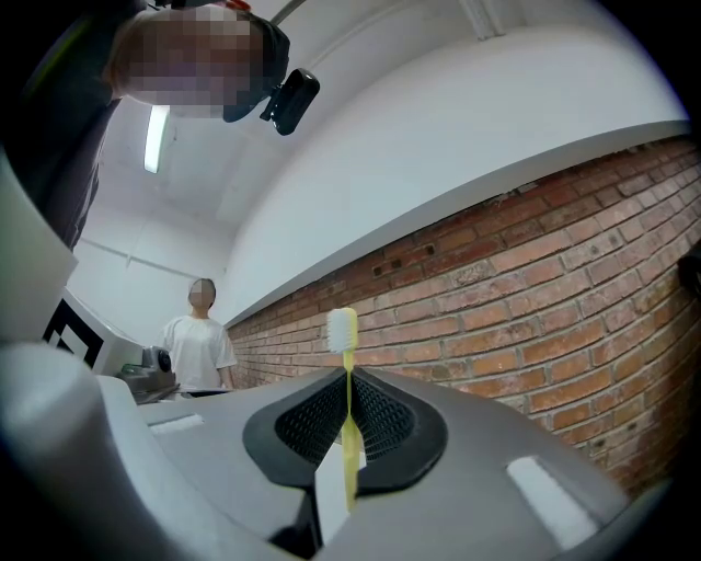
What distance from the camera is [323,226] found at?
25.07 inches

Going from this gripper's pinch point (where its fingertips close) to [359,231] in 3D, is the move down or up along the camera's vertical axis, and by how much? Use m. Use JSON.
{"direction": "up", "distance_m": 0.208}

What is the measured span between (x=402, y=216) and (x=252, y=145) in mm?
2066

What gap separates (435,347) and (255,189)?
2573 mm

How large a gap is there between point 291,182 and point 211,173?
1518 mm

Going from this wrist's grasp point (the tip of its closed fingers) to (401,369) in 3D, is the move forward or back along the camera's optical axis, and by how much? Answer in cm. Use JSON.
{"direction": "forward", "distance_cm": 32.4}

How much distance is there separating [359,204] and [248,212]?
2.480 metres

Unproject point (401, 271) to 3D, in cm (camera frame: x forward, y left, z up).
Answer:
(51.9, -16.3, 3.7)

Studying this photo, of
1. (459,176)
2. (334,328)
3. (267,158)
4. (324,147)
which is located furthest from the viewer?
(267,158)

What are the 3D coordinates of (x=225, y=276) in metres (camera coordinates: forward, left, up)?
(2.139, 1.881, 0.090)

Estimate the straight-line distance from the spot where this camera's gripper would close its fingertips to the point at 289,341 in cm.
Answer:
83.6

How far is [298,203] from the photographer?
902mm

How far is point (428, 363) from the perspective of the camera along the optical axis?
0.388 m

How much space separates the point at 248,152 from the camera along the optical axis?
1435 millimetres

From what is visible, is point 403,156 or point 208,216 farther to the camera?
point 208,216

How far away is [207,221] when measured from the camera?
2.196 m

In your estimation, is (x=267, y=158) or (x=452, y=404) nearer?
(x=452, y=404)

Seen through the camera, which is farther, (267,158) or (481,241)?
(267,158)

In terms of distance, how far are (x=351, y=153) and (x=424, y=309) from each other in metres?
0.767

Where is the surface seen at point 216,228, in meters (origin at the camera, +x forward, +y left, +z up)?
(2.293, 2.282, 0.923)

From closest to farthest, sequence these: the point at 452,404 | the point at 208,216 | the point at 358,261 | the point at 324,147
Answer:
the point at 452,404 < the point at 358,261 < the point at 324,147 < the point at 208,216

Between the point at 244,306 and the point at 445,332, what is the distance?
48.20 inches

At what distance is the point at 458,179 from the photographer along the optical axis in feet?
1.051

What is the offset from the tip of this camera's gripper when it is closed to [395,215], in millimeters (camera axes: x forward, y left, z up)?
(310, -128, 233)

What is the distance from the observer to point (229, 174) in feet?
5.310

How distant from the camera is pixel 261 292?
903mm

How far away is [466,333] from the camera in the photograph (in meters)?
0.352
